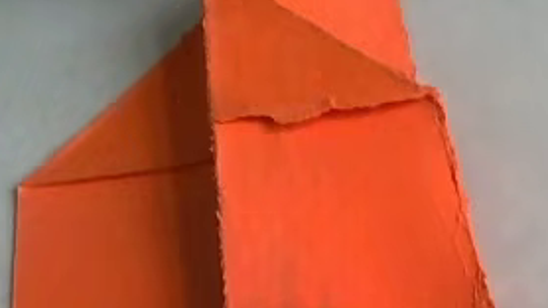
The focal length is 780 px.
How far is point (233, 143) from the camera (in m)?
0.126
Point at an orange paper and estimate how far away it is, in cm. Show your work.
Pixel: (261, 206)
Endpoints: (16, 261), (488, 293)
Size in pixels = sqrt((488 - 16)^2 + (293 - 261)^2) = 473 px
Physical size ≈ 7.7 cm
Distance from the camera = focal length * physical size / size in pixels = 780 * 7.7 / 473 = 12.7 cm
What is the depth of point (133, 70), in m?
0.145
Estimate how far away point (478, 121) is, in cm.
13.4
